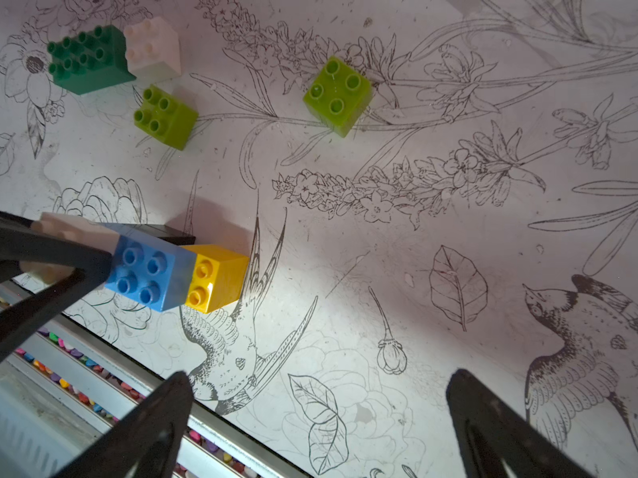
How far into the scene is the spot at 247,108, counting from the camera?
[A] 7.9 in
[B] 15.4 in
[A]
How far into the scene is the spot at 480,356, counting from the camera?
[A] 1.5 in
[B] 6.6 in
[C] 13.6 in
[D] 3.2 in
[B]
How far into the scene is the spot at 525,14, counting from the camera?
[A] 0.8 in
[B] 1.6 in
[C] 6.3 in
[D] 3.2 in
[C]
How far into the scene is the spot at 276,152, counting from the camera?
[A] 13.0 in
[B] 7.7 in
[B]
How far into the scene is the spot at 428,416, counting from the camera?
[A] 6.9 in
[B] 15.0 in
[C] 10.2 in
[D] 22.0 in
[A]
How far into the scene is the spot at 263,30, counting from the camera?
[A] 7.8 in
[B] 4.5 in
[A]
